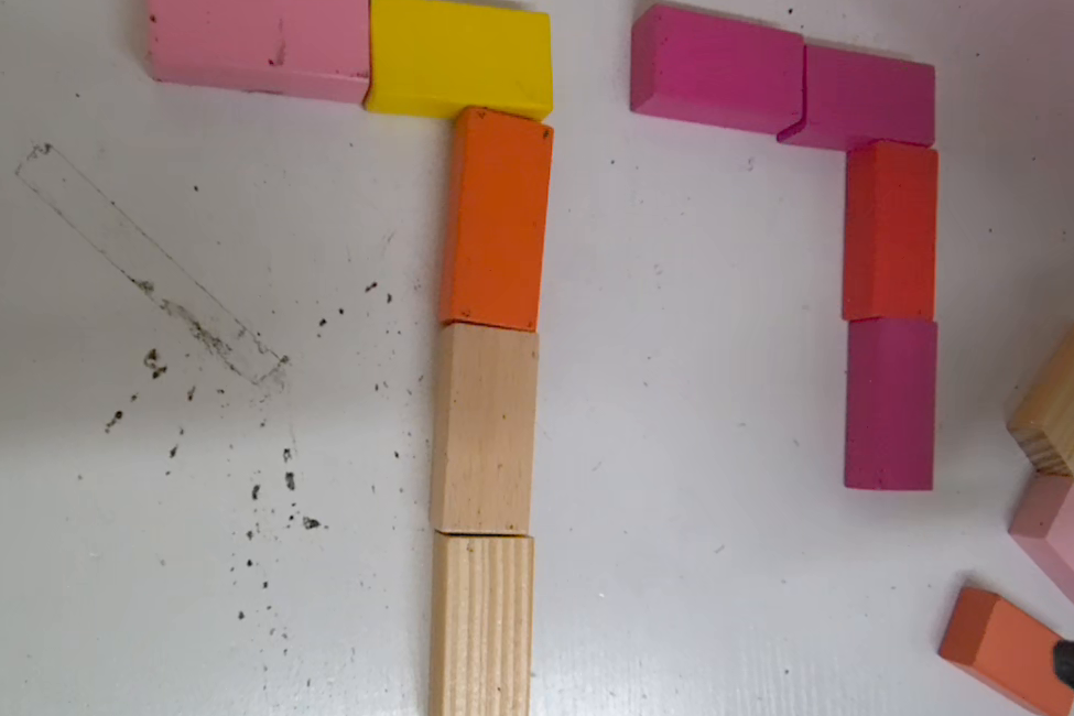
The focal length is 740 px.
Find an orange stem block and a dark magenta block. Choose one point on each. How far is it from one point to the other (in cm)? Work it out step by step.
Orange stem block: pixel (495, 218), depth ≈ 22.4 cm
Dark magenta block: pixel (888, 403), depth ≈ 27.0 cm
Difference in the image plane ≈ 15.6 cm
Depth difference = 27.0 - 22.4 = 4.6 cm
Distance = √(difference in the image plane² + depth difference²) = √(15.6² + 4.6²) = 16.3 cm
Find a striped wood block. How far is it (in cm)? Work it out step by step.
Location: (480, 637)
Edges: (432, 638), (532, 641)
Size in pixels = √((532 - 432)² + (641 - 638)²) = 100 px
True size ≈ 3.1 cm
Distance from the camera = focal length · true size / size in pixels = 740 · 3.1 / 100 = 22.9 cm
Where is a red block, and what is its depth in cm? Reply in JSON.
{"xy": [888, 229], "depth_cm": 26.9}
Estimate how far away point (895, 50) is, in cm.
28.6
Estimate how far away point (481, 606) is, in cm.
22.5
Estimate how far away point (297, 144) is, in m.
0.22
